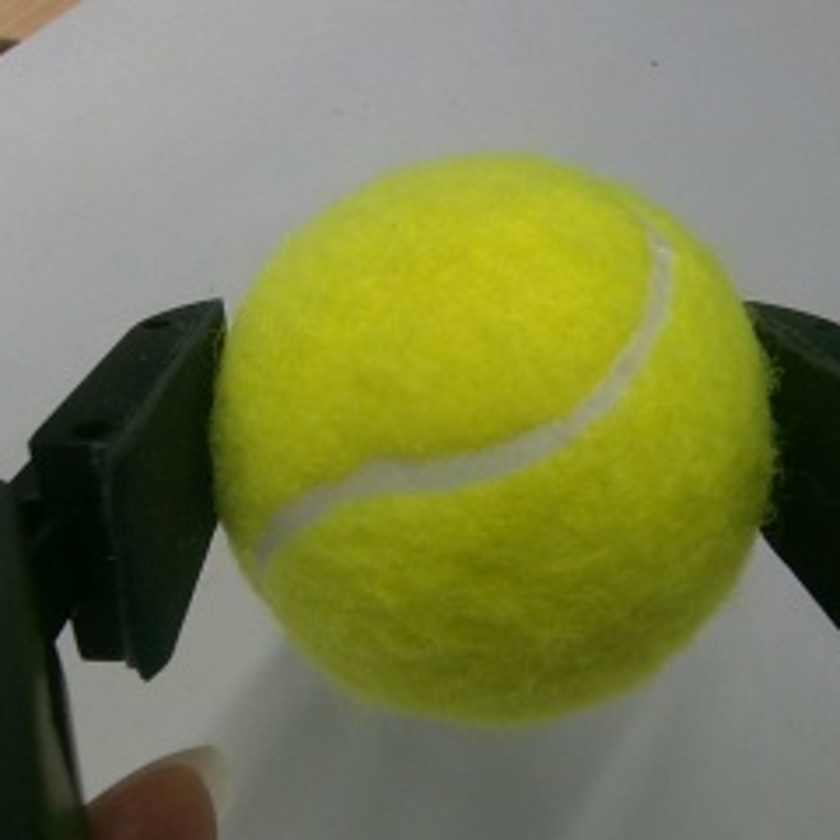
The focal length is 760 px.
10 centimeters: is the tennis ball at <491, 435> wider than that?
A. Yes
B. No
B

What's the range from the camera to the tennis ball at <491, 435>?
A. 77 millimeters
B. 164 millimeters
A

